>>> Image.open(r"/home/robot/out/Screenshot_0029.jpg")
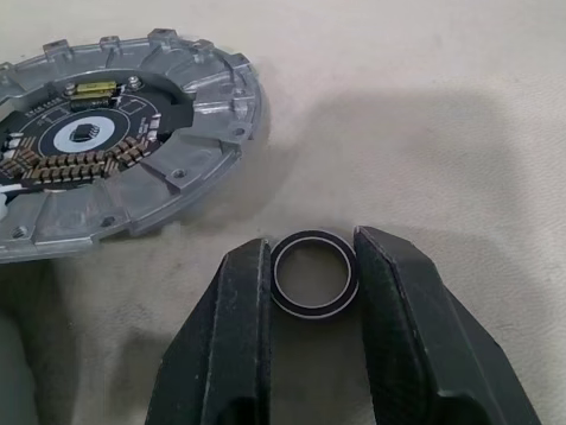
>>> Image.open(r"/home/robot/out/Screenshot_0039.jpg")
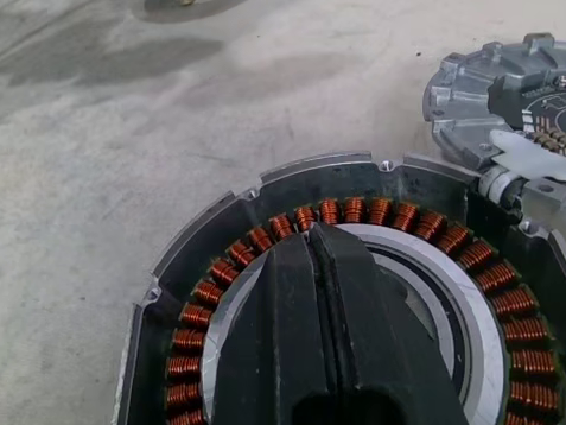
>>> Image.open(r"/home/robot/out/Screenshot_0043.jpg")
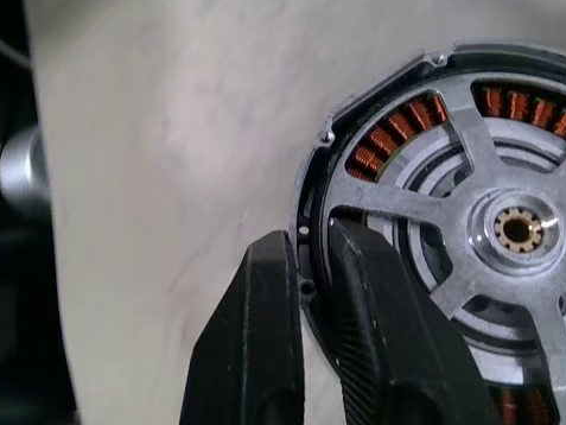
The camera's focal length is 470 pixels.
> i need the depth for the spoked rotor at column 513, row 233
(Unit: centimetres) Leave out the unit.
9.5
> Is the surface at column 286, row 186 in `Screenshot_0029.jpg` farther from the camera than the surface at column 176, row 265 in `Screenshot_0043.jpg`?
No
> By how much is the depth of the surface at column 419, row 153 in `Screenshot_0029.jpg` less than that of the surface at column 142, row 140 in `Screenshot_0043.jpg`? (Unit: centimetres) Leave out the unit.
5.8
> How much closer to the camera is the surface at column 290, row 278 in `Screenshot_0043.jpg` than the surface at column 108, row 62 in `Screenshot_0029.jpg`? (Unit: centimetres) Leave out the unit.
6.2
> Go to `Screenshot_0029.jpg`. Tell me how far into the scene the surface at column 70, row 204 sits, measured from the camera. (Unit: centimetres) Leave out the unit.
9.4
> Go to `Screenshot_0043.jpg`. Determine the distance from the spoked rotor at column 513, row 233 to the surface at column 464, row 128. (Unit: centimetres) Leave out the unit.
2.5
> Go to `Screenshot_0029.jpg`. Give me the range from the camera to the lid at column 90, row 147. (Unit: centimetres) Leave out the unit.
11.4
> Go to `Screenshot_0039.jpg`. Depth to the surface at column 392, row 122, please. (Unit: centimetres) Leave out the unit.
15.8
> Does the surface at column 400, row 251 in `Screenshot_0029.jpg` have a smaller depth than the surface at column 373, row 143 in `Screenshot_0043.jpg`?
Yes
